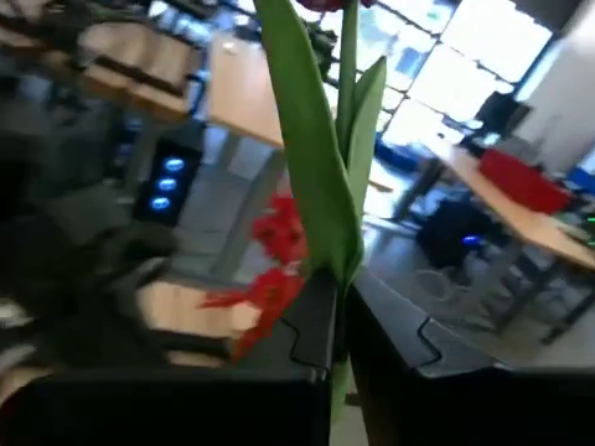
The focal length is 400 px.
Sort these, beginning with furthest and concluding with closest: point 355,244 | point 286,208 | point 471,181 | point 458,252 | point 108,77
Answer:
point 458,252 > point 471,181 > point 108,77 > point 286,208 > point 355,244

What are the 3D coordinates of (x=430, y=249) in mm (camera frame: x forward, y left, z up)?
(3392, -1134, -226)

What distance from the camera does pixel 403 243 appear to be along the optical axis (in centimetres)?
344.1

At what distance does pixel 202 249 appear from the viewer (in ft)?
6.947

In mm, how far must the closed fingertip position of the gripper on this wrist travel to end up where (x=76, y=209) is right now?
203

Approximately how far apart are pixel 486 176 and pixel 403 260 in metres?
0.878

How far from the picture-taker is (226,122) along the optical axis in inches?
50.71

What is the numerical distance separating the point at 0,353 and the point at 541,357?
3.362 m

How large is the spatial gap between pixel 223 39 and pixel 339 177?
8.983 feet

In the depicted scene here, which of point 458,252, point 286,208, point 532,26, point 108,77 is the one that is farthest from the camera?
point 532,26

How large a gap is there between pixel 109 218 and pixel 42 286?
6.1 centimetres

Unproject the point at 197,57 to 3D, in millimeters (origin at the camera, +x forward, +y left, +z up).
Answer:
(1998, 492, 820)

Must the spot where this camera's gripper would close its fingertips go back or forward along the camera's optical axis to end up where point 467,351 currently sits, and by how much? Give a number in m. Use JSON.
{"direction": "back", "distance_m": 0.046}

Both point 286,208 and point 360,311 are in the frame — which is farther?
point 286,208

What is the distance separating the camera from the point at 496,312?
303.6 cm

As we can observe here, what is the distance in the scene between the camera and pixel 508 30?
4.496 m

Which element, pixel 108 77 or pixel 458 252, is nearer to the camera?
pixel 108 77

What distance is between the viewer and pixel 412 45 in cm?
448.5

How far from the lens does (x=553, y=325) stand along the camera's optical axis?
3.047m

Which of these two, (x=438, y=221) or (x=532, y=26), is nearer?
(x=438, y=221)

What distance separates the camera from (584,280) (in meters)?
3.041

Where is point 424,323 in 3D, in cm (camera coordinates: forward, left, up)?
(7.2, -2.3, -1.8)

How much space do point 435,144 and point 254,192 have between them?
2012 millimetres

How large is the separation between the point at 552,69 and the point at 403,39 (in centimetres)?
175.8

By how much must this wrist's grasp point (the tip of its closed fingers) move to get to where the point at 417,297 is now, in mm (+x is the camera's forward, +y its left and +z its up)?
(2651, -813, -499)

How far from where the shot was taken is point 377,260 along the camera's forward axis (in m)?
2.983

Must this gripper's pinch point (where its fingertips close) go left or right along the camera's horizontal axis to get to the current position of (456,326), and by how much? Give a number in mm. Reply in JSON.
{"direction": "right", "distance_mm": 1070}
